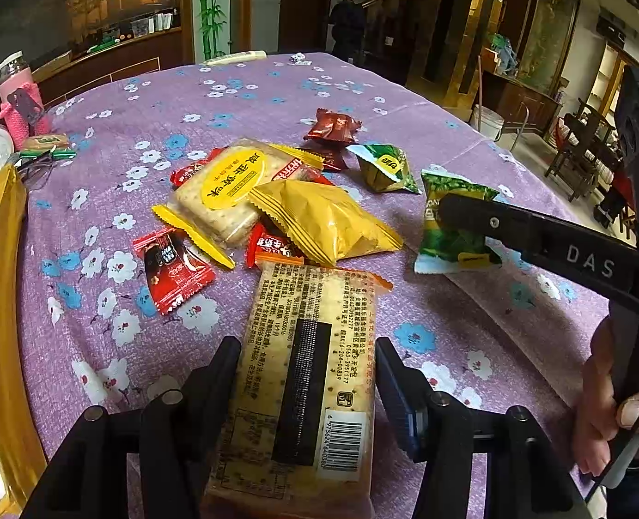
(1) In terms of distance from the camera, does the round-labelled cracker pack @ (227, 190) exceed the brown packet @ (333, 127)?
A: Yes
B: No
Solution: B
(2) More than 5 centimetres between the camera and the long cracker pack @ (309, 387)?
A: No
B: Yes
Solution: B
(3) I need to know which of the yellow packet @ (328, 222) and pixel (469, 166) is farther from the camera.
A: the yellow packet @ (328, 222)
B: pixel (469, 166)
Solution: B
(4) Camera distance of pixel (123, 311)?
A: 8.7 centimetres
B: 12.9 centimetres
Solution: B
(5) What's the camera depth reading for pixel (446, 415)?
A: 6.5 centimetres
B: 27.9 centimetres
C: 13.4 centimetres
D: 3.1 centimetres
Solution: A
